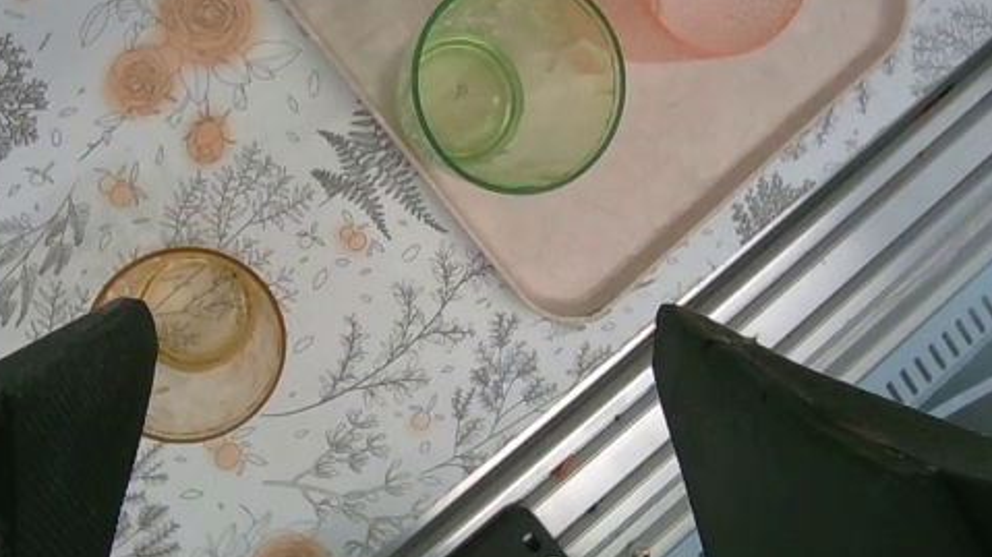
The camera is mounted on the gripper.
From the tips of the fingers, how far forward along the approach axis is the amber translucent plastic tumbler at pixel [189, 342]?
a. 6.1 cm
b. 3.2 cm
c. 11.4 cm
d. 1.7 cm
c
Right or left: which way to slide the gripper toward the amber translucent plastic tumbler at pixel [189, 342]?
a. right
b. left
b
